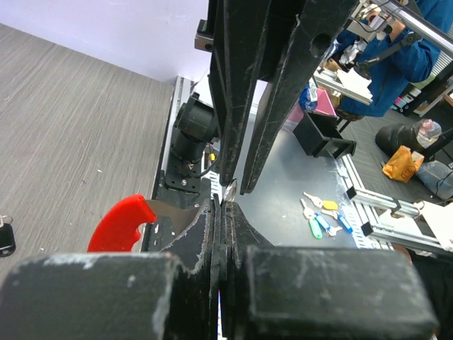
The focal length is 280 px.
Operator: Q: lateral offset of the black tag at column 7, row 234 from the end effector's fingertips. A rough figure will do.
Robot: Left 28 centimetres.
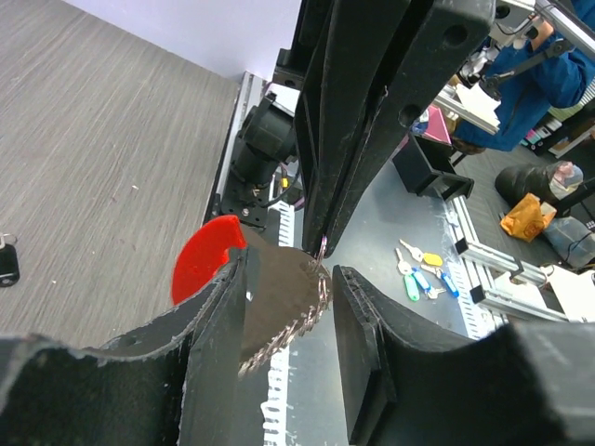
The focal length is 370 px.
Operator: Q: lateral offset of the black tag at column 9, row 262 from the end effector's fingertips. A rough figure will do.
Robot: Left 28 centimetres.
